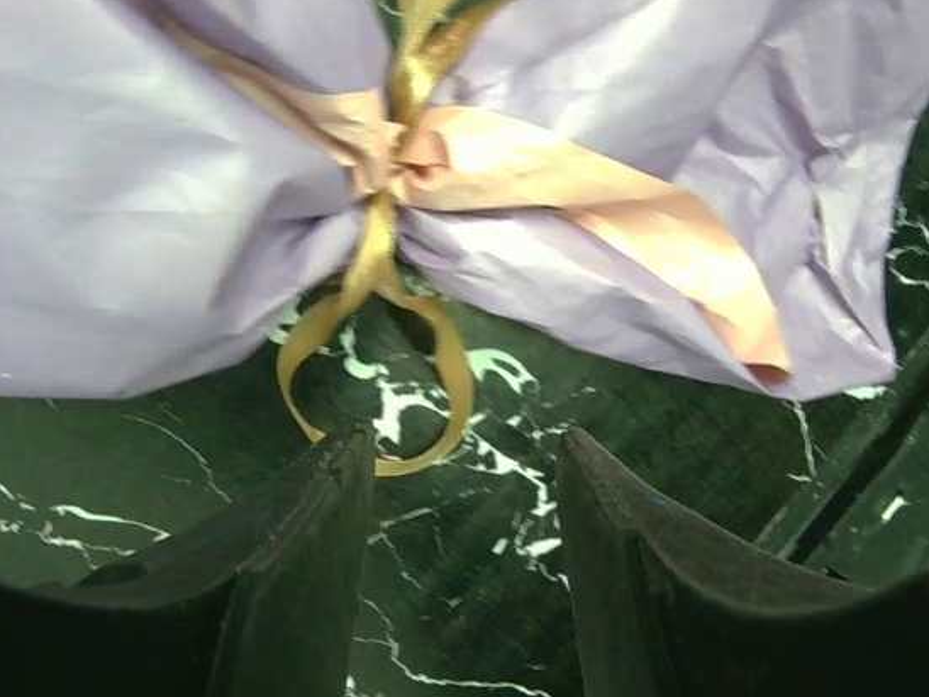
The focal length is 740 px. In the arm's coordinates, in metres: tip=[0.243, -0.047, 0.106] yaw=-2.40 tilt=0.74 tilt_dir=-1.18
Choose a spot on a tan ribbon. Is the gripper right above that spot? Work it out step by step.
Tan ribbon: pixel (453, 158)
Where the gripper would land: (383, 355)
Gap right in the picture ≈ 0.005 m
Gap up in the picture ≈ 0.056 m
Picture right, in the arm's axes = (cos(yaw), sin(yaw)) = (cos(-2.40), sin(-2.40)) = (-0.737, -0.675)
Picture up, in the arm's axes = (-sin(yaw), cos(yaw)) = (0.675, -0.737)
Move = gap right × picture right + gap up × picture up = 0.005 × (-0.737, -0.675) + 0.056 × (0.675, -0.737) = (0.034, -0.045) m
Target = tip + move = (0.243, -0.047) + (0.034, -0.045) = (0.277, -0.092) m
Distance to move = √(0.034² + (-0.045)²) = 0.056 m
Lined up (within 0.02 m)? 0.056 ≥ 0.02, so no
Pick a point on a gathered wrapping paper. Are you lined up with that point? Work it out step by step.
Gathered wrapping paper: pixel (83, 165)
Where the gripper would land: (383, 355)
Gap right in the picture ≈ -0.065 m
Gap up in the picture ≈ 0.052 m
Picture right, in the arm's axes = (cos(yaw), sin(yaw)) = (cos(-2.40), sin(-2.40)) = (-0.737, -0.675)
Picture up, in the arm's axes = (-sin(yaw), cos(yaw)) = (0.675, -0.737)
Move = gap right × picture right + gap up × picture up = -0.065 × (-0.737, -0.675) + 0.052 × (0.675, -0.737) = (0.083, 0.006) m
Target = tip + move = (0.243, -0.047) + (0.083, 0.006) = (0.326, -0.041) m
Distance to move = √(0.083² + 0.006²) = 0.083 m
Lined up (within 0.02 m)? 0.083 ≥ 0.02, so no
